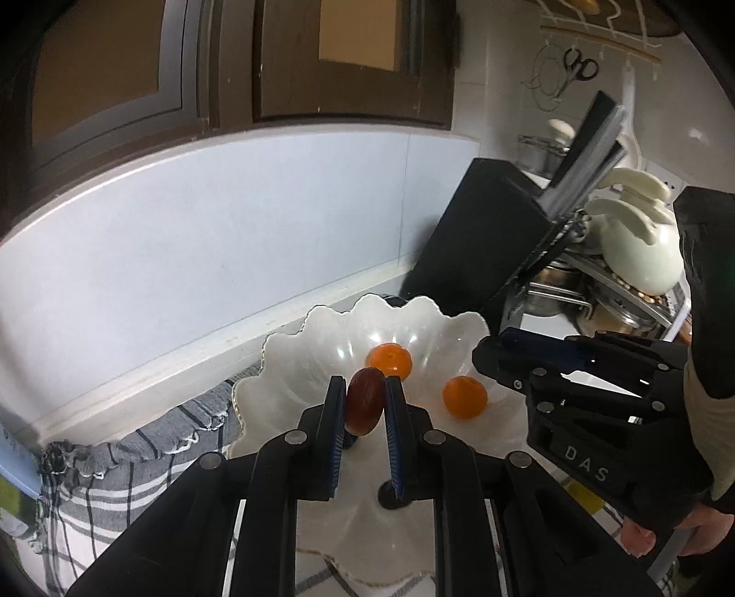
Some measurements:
Depth to pixel x=477, y=541, please. Measure in mm. Digits only.

41

Depth to pixel x=450, y=340, please. Measure in mm. Digits only.

307

Depth to pixel x=415, y=141, please. Measure in mm. Digits only.

315

Depth to pixel x=207, y=301, please. Measure in mm. Digits only.

256

Depth to pixel x=457, y=320, please. Measure in mm. Digits only.

306

Depth to pixel x=449, y=121, please. Measure in mm. Digits only.

413

dist pixel x=477, y=541 to pixel x=415, y=141 in mm? Digits only.

386

Along the viewing direction, how far away is pixel x=475, y=416 in mm? Digits only.

248

